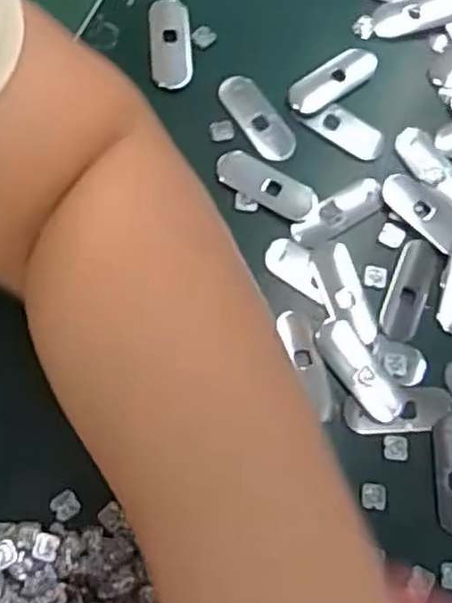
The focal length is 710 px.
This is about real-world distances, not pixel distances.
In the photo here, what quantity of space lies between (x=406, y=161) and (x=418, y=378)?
0.353 feet

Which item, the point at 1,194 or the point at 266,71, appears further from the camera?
the point at 266,71

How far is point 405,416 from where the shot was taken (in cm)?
32.0

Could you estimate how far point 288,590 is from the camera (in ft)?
0.597

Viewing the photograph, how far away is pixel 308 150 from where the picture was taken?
349 mm

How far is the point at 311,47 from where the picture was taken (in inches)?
14.37

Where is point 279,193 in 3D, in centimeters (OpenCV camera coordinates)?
(2.6, -5.2, 33.9)

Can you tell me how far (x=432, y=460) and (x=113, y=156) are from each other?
7.56 inches

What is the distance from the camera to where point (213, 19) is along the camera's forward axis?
366 mm

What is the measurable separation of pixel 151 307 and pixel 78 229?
3.5cm

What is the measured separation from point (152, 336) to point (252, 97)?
6.94 inches

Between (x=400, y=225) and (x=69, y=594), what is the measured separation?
218 millimetres

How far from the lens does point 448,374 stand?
1.070ft

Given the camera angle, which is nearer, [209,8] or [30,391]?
[209,8]

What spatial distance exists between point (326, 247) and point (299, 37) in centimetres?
11.6

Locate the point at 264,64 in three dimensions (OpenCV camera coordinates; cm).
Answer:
(2.0, -12.1, 35.9)

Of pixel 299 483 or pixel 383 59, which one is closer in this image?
pixel 299 483

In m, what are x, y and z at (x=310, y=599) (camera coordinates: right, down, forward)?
(0.021, 0.074, 0.179)

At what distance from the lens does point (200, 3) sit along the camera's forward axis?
0.368m

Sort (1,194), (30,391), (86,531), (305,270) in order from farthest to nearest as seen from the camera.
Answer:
(30,391)
(305,270)
(86,531)
(1,194)

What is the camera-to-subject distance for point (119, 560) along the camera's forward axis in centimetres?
29.4

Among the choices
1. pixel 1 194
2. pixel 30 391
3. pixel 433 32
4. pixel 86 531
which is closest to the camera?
pixel 1 194

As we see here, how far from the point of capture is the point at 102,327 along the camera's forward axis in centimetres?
22.8
